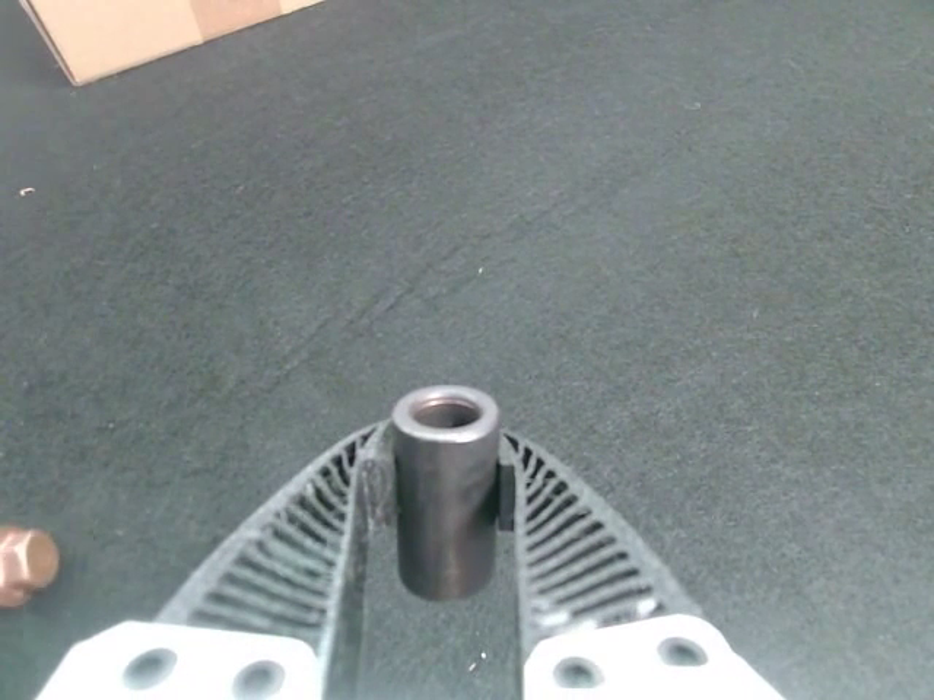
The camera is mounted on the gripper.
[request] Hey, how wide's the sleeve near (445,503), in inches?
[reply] Around 0.7 in, I'd say.
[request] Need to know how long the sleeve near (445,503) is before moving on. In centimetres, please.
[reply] My estimate is 4.1 cm.
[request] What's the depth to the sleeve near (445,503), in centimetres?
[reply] It's about 11.8 cm away.
